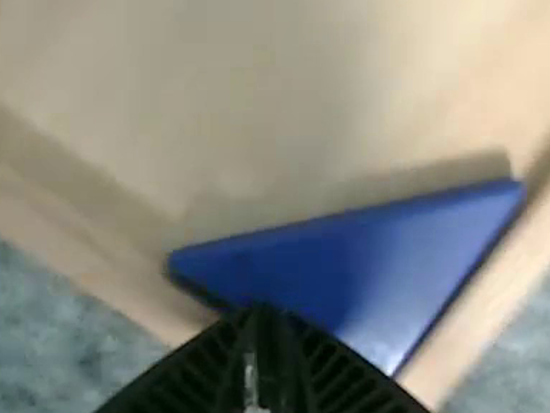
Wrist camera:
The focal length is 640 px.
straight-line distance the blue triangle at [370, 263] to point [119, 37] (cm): 6.1
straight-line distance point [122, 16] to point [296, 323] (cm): 6.4
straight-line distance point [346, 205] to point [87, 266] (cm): 4.9
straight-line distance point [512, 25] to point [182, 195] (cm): 6.9
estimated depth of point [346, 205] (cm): 12.3
